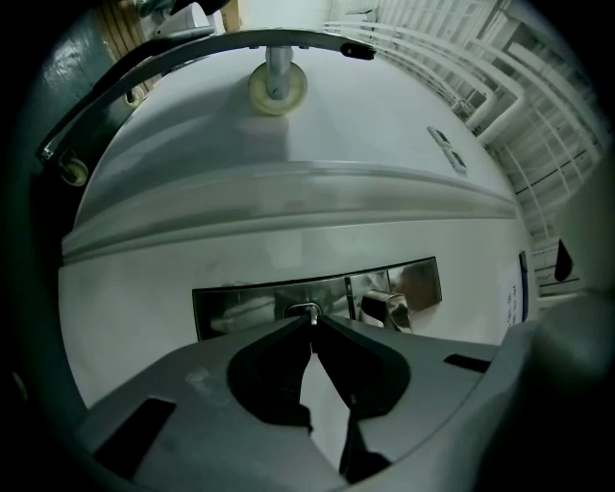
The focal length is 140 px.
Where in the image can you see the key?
(313,318)

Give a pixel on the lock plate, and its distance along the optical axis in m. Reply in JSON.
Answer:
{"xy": [240, 301], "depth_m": 0.136}

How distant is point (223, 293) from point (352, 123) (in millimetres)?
415

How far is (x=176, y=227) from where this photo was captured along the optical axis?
0.16 meters

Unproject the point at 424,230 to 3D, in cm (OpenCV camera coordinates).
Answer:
(17.5, -2.2, 18.8)

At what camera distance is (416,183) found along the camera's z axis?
219 millimetres

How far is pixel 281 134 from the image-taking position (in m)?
0.24

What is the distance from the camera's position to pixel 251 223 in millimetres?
168

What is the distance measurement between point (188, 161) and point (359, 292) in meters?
0.36

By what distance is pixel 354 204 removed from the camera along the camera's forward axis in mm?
193

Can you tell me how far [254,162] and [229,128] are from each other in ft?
0.47

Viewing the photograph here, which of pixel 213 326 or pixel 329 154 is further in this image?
pixel 329 154

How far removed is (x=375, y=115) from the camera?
30.5 cm

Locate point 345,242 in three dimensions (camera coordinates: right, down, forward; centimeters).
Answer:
(4.2, -0.2, 16.9)

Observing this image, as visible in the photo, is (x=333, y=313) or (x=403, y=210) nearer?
(x=333, y=313)

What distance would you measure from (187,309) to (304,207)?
0.633 ft

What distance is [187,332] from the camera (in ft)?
0.42

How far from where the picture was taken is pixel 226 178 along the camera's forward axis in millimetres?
183

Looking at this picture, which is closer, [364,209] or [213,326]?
[213,326]
